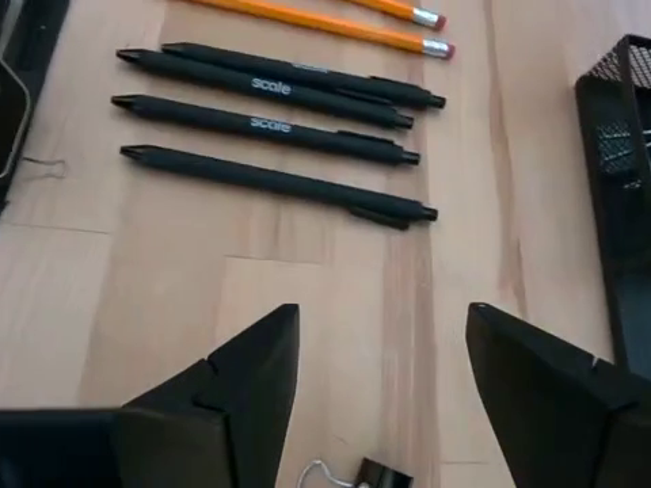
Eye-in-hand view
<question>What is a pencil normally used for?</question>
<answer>A pencil is normally used for writing or drawing.</answer>
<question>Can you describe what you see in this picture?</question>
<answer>Black pens and orange pencils lie on a light wooden surface, with a black mesh container on the right and two dark gripper fingers in the foreground.</answer>
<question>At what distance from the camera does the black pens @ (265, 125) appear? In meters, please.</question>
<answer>About 0.204 m</answer>
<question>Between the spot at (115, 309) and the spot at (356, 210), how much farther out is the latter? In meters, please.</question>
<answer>About 0.027 m</answer>
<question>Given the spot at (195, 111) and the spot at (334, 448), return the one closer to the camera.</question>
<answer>The spot at (334, 448)</answer>
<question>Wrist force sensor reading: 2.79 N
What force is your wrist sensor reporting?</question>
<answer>My wrist force sensor is reporting 2.79 N.</answer>
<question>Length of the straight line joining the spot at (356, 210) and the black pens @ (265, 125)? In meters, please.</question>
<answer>About 0.058 m</answer>
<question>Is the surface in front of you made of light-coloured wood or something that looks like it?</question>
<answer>Yes, it is.</answer>
